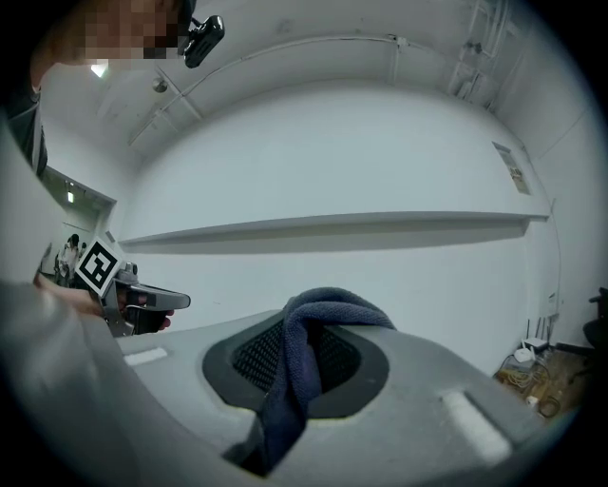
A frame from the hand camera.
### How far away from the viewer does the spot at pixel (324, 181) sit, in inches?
28.4 inches

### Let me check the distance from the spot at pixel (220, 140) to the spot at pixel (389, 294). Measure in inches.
68.1 inches

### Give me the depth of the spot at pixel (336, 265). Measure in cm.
76.3 centimetres

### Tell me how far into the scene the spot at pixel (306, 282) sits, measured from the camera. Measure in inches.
30.4 inches

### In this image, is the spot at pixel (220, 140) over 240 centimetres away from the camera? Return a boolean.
false

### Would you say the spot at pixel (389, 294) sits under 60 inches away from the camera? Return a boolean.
true

